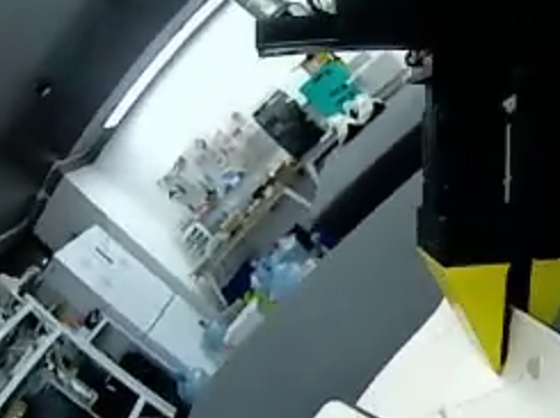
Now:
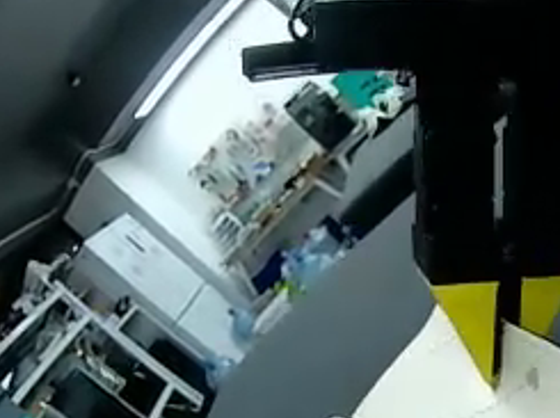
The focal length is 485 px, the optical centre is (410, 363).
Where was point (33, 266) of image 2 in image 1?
[3, 279]
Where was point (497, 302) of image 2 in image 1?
[506, 285]
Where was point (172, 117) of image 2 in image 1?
[141, 127]
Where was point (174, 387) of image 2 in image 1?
[146, 399]
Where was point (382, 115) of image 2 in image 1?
[353, 121]
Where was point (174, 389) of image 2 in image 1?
[146, 402]
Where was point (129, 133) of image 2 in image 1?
[98, 143]
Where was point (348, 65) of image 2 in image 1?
[363, 42]
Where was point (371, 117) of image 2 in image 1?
[341, 124]
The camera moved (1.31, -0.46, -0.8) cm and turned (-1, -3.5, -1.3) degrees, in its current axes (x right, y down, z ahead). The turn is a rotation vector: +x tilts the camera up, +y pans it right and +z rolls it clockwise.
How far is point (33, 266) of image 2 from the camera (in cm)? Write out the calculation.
Match in image 1: (3, 279)
Lens distortion: too large to triangulate
Depth by eye ≈ 297.0 cm
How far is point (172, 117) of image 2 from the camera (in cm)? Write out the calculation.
Match in image 1: (141, 127)
Lens distortion: too large to triangulate
Depth by eye ≈ 417.6 cm
